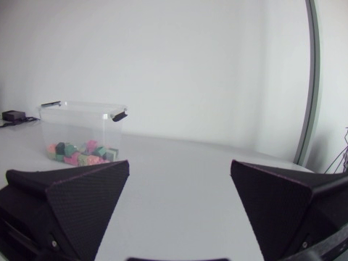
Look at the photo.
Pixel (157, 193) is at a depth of 38.4 cm.
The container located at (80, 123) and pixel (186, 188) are 32.6 cm apart.
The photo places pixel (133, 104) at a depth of 79.8 cm.
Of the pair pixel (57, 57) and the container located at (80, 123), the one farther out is pixel (57, 57).
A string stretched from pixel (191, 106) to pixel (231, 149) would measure 27.9 cm.
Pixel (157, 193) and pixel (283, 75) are 83.3 cm apart.
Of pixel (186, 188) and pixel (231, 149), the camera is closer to pixel (186, 188).
